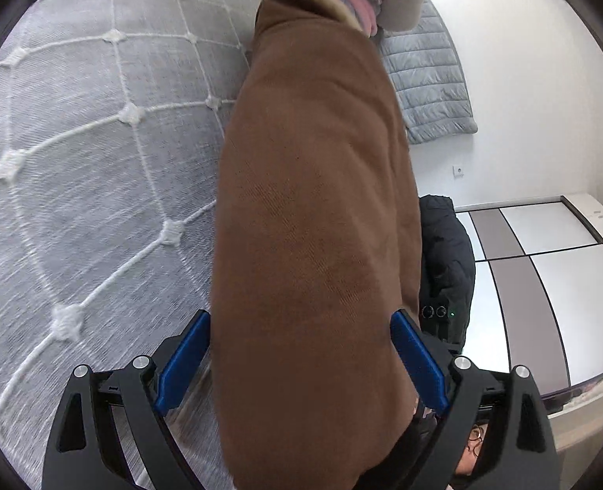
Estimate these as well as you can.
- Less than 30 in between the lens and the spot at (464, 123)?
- no
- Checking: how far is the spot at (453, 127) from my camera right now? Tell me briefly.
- The spot at (453, 127) has a depth from the camera of 1362 mm.
